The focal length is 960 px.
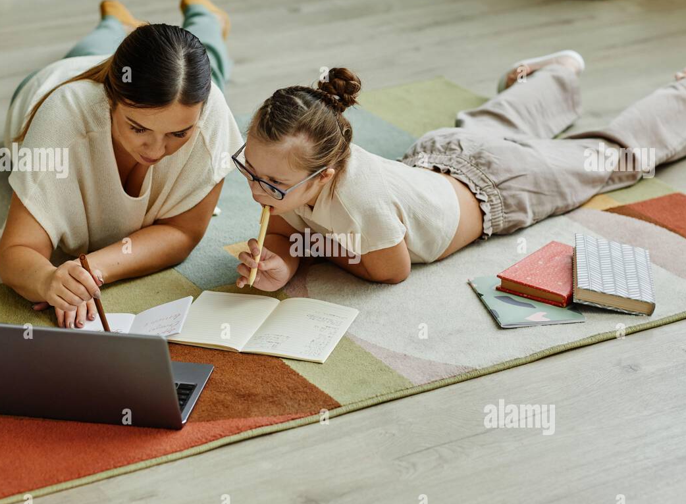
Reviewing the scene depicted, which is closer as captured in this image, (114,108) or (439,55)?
(114,108)

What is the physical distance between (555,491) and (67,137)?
110cm

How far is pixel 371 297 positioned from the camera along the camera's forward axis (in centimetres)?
195

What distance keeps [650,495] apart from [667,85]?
171 cm

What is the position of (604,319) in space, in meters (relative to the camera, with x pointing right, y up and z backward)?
(0.51, -0.13, -1.88)

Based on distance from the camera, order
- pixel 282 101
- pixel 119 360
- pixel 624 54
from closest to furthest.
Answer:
pixel 119 360
pixel 282 101
pixel 624 54

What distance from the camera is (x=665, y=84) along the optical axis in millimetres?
3048

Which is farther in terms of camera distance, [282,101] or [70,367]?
[282,101]

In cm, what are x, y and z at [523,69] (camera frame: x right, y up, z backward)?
(49, 50, -265)

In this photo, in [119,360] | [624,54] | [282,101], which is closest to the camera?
[119,360]

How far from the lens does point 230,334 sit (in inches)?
70.0

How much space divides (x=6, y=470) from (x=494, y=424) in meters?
0.78

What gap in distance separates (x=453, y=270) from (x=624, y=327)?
1.26 feet

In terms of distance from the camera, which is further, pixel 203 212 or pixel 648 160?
pixel 648 160

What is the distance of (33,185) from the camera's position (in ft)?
5.99

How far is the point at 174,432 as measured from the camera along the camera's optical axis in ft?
5.07

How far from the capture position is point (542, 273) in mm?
1959

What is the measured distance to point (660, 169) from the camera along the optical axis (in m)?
2.54

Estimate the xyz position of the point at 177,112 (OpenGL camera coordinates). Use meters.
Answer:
(-0.30, 0.25, -1.71)

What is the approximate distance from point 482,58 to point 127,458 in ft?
7.34

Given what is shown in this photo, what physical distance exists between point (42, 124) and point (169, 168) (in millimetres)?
260

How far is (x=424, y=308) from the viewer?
1917 millimetres

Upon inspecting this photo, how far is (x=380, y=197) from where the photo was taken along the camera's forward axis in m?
1.88
